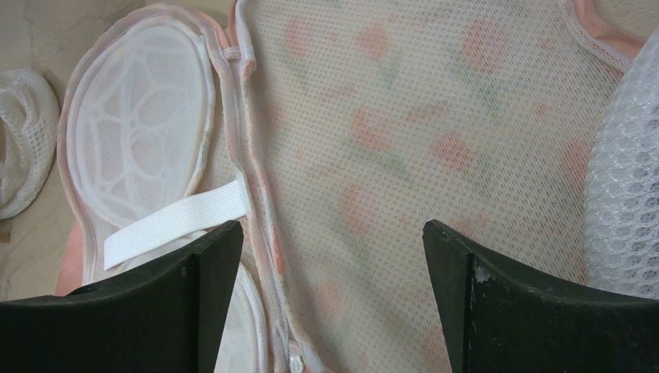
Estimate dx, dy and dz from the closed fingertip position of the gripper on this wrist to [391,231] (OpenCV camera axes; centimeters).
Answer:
(3.0, 0.5, 2.2)

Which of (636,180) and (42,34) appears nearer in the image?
(636,180)

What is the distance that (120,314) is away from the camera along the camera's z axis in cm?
6.5

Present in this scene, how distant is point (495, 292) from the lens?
0.08 metres

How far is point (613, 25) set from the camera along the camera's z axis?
142 mm

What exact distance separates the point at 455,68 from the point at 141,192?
0.739 feet

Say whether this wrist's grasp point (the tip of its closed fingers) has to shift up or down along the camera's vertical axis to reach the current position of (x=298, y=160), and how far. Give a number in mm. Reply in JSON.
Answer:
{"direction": "up", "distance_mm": 34}

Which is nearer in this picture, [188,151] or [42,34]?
[188,151]

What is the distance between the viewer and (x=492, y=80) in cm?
16.1

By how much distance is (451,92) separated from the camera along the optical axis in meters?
0.17

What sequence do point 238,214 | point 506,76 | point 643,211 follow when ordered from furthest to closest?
point 238,214 → point 506,76 → point 643,211

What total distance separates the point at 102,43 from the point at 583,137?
1.049ft

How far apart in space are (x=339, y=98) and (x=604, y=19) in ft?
0.42

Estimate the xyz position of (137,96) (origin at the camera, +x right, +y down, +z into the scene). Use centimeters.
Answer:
(-15.3, -7.3, 25.7)

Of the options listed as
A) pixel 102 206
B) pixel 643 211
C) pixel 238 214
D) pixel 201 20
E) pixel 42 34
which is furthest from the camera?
pixel 42 34

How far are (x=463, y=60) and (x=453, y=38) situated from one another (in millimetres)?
14

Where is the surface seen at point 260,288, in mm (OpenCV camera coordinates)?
(-41, 53, 183)

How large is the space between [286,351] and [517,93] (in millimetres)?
170

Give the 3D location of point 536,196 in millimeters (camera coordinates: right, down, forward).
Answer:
(88, 3, 146)

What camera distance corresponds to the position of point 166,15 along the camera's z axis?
0.23m

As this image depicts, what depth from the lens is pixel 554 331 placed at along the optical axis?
0.200ft

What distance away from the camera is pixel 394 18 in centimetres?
18.7

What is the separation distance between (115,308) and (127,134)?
23.8 cm

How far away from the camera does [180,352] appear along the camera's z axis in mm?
91

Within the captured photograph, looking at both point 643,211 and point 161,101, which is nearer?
point 643,211

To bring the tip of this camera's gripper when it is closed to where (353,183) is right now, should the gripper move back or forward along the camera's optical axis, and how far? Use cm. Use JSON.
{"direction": "forward", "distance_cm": 3.4}

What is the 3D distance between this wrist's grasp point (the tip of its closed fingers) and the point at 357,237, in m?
0.03
